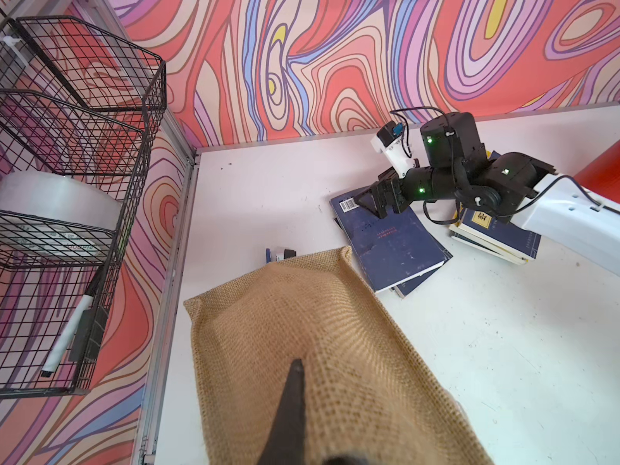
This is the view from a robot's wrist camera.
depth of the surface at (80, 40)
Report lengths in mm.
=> Estimated at 407 mm.
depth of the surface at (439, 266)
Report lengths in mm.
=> Estimated at 507 mm.
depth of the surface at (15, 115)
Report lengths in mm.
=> Estimated at 292 mm.
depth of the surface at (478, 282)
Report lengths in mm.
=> Estimated at 510 mm.
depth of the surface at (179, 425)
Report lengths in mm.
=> Estimated at 432 mm.
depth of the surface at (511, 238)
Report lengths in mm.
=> Estimated at 489 mm.
